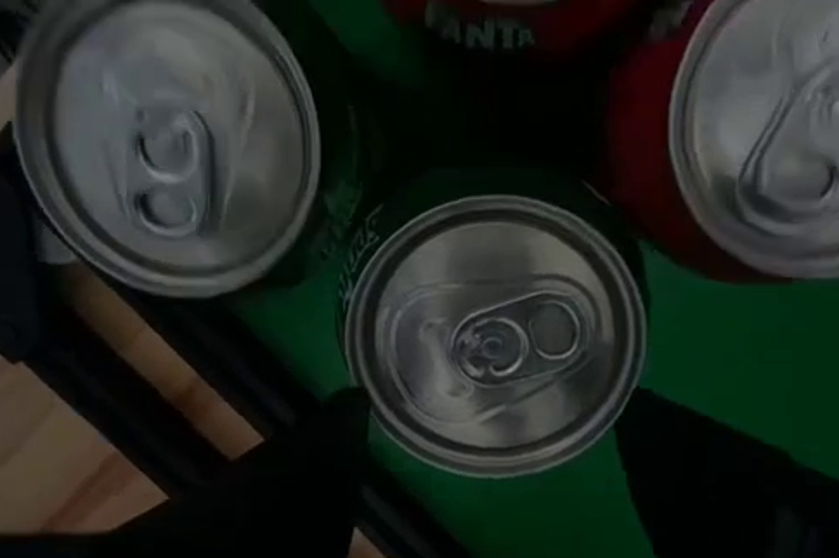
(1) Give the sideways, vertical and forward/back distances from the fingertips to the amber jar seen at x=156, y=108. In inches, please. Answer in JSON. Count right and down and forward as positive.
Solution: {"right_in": null, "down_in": null, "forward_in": null}
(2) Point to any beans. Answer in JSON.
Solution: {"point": null}
(3) Find an upright green can. Give the pixel, then the depth in inches. Answer in JSON.
Solution: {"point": [494, 335], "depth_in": 4.2}
